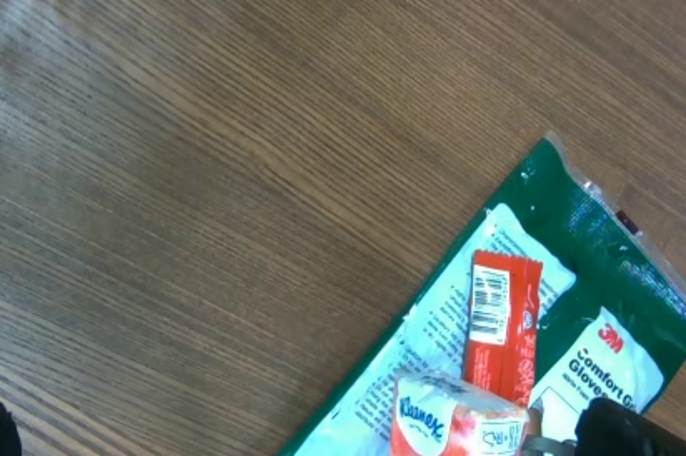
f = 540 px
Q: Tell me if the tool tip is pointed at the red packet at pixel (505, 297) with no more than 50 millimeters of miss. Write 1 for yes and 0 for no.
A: 0
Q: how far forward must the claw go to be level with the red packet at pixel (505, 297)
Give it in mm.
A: 129 millimeters
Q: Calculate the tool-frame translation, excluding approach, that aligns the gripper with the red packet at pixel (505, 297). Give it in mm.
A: 89 millimeters to the right, then 52 millimeters down
